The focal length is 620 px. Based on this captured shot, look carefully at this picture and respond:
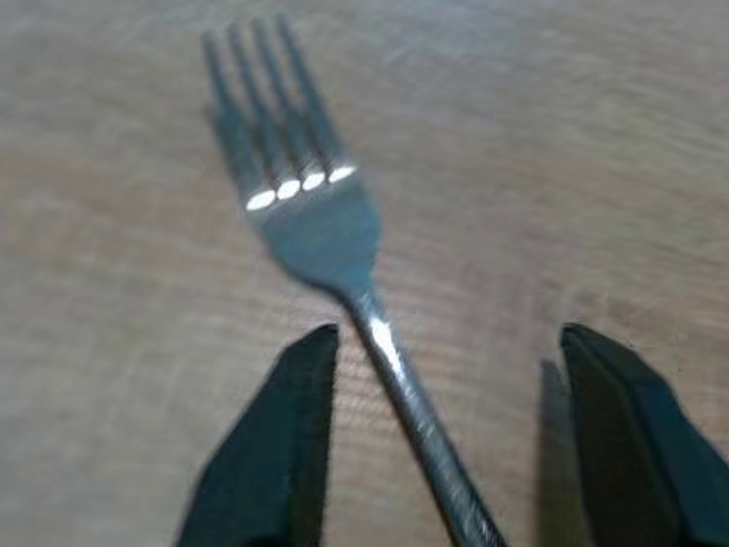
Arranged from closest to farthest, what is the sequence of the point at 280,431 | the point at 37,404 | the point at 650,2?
the point at 280,431, the point at 37,404, the point at 650,2

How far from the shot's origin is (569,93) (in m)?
0.134

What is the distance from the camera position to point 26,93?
12.1 cm

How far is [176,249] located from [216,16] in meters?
0.056

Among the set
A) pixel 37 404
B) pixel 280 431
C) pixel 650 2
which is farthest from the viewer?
pixel 650 2

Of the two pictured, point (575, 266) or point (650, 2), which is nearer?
point (575, 266)

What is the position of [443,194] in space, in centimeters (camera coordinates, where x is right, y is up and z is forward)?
(1.6, 1.6, 12.1)

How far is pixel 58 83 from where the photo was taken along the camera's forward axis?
123mm

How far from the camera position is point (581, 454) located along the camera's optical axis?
0.093 metres

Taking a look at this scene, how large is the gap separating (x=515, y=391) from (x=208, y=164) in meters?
0.072

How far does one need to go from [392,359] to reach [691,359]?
0.057 meters

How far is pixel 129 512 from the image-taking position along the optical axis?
9.5cm

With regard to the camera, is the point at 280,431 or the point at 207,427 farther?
the point at 207,427

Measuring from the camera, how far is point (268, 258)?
115mm

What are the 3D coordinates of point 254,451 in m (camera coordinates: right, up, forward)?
(-0.013, -0.021, 0.073)

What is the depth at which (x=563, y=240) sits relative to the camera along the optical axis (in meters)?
0.120

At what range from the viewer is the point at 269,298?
11.2 centimetres

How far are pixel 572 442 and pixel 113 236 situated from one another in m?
0.089

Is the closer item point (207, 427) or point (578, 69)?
point (207, 427)

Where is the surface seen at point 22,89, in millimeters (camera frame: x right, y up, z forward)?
(-67, 36, 121)

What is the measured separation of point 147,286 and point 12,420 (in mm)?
29

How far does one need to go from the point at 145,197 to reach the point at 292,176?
28 millimetres

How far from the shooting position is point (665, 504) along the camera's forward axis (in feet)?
0.221
